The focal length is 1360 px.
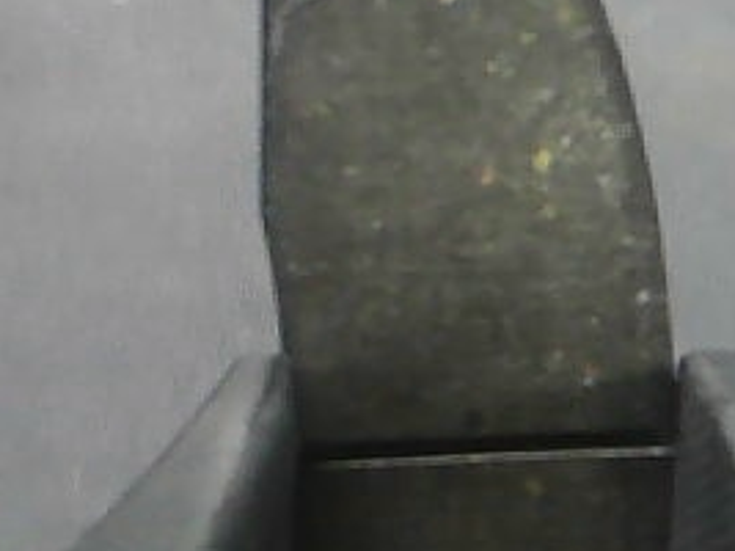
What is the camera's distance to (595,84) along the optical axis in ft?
0.385

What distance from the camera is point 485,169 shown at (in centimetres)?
11.9

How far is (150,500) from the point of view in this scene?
0.339 ft

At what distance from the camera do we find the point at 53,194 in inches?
17.56

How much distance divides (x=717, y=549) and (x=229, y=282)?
319 mm

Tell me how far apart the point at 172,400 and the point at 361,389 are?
27.6 centimetres

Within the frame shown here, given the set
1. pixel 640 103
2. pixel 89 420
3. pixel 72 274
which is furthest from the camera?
pixel 640 103

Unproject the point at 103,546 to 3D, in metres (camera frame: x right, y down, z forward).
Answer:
(-0.018, 0.018, 0.097)

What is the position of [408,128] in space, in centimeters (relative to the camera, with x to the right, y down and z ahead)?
(0.4, -1.3, 11.9)

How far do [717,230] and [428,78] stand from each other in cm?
32.4

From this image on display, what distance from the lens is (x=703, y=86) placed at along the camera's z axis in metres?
0.469

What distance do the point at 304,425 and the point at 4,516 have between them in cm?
26.7

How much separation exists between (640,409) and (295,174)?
0.037 metres

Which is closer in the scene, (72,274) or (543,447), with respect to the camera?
(543,447)

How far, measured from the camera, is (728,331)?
0.399 m

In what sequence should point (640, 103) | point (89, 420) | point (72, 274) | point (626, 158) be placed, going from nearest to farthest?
point (626, 158) → point (89, 420) → point (72, 274) → point (640, 103)

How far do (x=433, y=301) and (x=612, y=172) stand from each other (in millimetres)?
20

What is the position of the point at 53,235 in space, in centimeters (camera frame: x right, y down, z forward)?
(-9.7, -1.3, 43.4)

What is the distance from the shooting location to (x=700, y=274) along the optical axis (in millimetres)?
413

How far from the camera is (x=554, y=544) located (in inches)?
4.91

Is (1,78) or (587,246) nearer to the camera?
(587,246)

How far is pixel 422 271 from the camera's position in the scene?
121 mm

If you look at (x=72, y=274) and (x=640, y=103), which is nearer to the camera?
(x=72, y=274)
